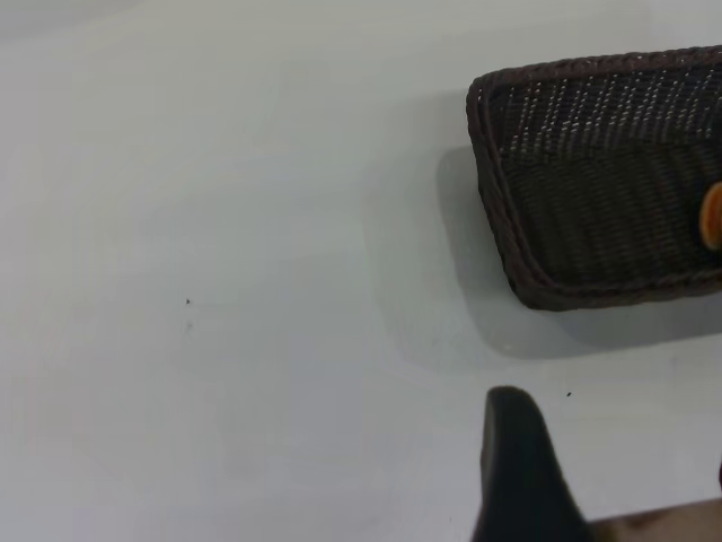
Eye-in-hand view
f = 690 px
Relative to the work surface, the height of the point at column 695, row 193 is 0.6 inches.
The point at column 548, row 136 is 1.4 inches above the work surface.
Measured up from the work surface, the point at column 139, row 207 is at 0.0 inches.
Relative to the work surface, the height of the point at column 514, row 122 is 2.2 inches.
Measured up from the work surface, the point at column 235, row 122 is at 0.0 inches.
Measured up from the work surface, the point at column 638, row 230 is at 0.6 inches.
